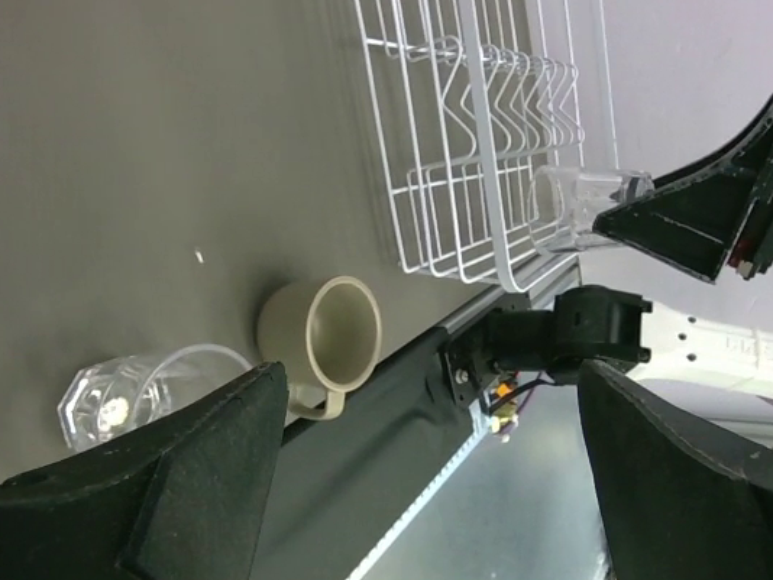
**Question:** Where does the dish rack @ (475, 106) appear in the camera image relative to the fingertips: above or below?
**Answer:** above

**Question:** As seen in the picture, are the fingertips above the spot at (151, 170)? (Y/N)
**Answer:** N

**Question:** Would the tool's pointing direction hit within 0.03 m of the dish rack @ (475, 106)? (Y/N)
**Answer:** N

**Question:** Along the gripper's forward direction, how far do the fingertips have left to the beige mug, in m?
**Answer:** 0.136 m

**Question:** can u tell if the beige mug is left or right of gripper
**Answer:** left

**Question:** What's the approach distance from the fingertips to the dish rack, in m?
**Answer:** 0.231 m

